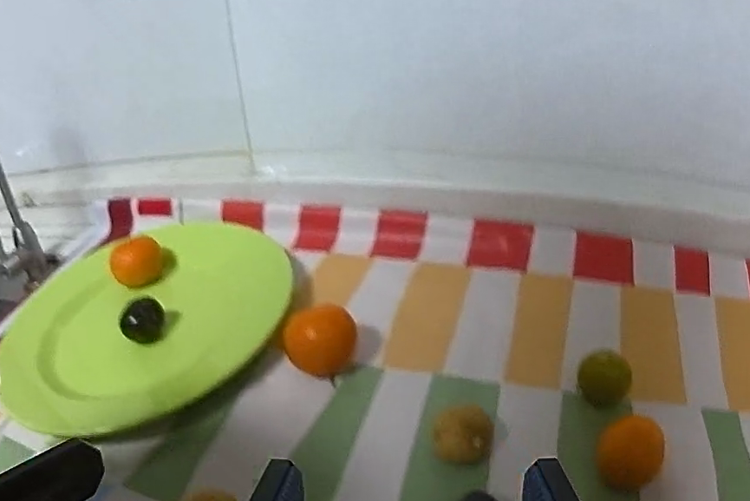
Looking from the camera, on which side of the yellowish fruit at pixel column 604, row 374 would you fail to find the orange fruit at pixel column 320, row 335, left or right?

Right.

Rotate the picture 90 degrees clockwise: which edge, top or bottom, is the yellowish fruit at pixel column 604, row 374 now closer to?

Bottom.

